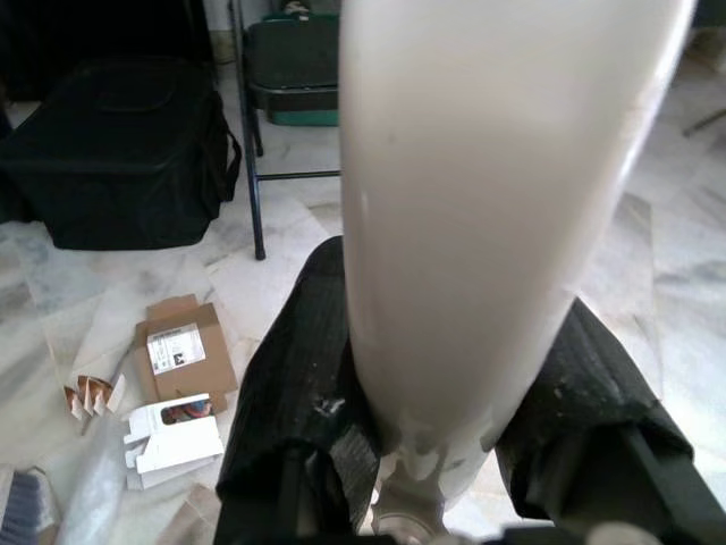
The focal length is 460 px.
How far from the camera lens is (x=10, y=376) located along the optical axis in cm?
85.9

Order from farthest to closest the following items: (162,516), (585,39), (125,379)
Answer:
(125,379), (162,516), (585,39)

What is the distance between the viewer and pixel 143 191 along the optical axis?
946 millimetres

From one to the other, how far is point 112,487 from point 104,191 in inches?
22.38

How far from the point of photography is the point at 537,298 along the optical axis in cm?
6.4

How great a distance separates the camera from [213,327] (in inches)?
35.02

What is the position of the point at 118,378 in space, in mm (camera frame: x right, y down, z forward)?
(-453, 206, 847)

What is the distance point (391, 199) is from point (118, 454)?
2.794 feet

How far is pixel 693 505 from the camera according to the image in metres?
0.063

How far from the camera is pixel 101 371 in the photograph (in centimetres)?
87.2

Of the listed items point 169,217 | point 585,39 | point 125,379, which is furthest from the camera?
point 169,217

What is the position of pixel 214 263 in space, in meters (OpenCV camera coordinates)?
(-0.341, -0.008, 1.060)

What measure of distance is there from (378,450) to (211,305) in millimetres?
943

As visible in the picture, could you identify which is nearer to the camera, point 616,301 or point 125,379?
point 125,379

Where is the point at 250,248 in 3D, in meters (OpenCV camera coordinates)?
(-0.270, -0.047, 1.102)

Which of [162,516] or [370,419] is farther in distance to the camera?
[162,516]

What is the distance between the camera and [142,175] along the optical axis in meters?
0.914

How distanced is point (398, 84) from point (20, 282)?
3.960ft

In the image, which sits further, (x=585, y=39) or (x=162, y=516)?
(x=162, y=516)

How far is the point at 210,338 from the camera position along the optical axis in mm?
876

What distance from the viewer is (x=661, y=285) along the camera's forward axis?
3.590 feet

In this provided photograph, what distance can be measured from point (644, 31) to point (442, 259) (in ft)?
0.112

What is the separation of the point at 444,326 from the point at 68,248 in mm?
1218
